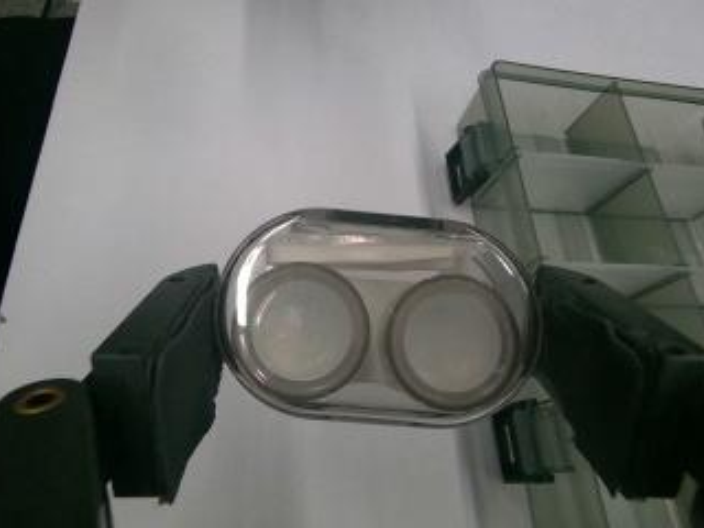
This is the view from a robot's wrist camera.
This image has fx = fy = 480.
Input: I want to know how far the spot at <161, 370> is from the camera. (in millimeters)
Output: Close to 63 mm.
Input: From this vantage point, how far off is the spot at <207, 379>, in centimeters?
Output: Its depth is about 8.2 cm.
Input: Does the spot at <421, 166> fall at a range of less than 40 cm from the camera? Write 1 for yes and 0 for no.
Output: 1
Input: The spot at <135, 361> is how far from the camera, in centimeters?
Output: About 6.1 cm.
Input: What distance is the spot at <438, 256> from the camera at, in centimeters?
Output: I'd estimate 8.2 cm.
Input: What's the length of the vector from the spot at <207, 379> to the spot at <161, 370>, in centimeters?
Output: roughly 2.0 cm
